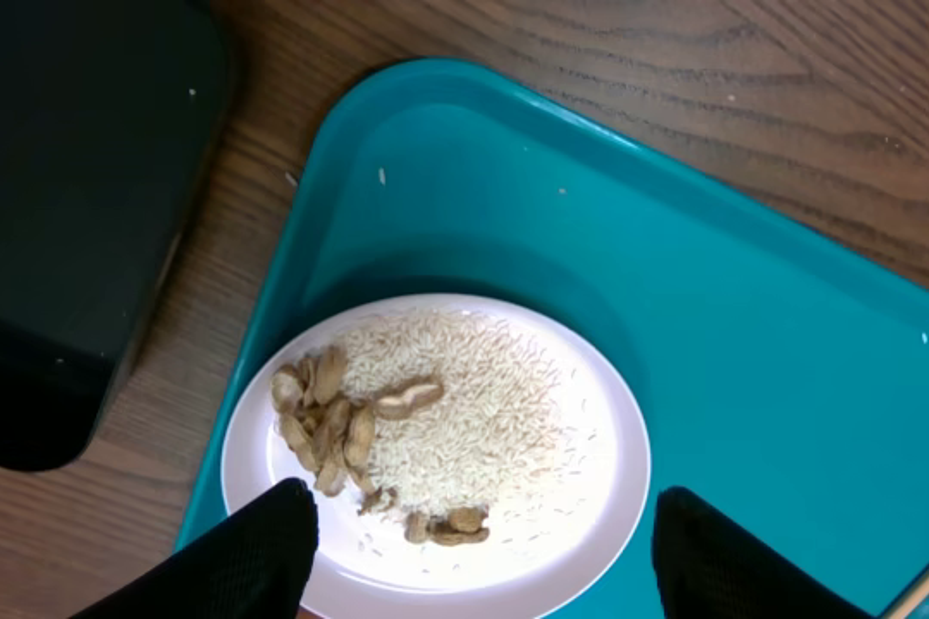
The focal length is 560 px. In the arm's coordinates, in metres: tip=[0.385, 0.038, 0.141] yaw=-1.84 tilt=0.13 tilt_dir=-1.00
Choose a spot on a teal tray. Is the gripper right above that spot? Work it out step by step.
Teal tray: at (835, 394)
Going straight down, the gripper lands at: (455, 271)
Error right in the image: about 0.179 m
Error up in the image: about -0.064 m
Image right, in the arm's axes = (cos(yaw), sin(yaw)) = (cos(-1.84), sin(-1.84)) = (-0.266, -0.964)
Image up, in the arm's axes = (-sin(yaw), cos(yaw)) = (0.964, -0.266)
Move = error right * image right + error up * image up = 0.179 * (-0.266, -0.964) + (-0.064) * (0.964, -0.266) = (-0.109, -0.156) m
Goal = tip + move = (0.385, 0.038) + (-0.109, -0.156) = (0.276, -0.118) m
Length of the move = sqrt((-0.109)^2 + (-0.156)^2) = 0.190 m
Lined up (within 0.02 m)? 0.190 >= 0.02, so no
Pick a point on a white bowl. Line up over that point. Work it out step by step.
White bowl: at (510, 576)
Going straight down, the gripper lands at: (455, 271)
Error right in the image: about 0.026 m
Error up in the image: about -0.161 m
Image right, in the arm's axes = (cos(yaw), sin(yaw)) = (cos(-1.84), sin(-1.84)) = (-0.266, -0.964)
Image up, in the arm's axes = (-sin(yaw), cos(yaw)) = (0.964, -0.266)
Move = error right * image right + error up * image up = 0.026 * (-0.266, -0.964) + (-0.161) * (0.964, -0.266) = (-0.162, 0.018) m
Goal = tip + move = (0.385, 0.038) + (-0.162, 0.018) = (0.223, 0.056) m
Length of the move = sqrt((-0.162)^2 + 0.018^2) = 0.163 m
Lined up already (within 0.02 m)? 0.163 >= 0.02, so no
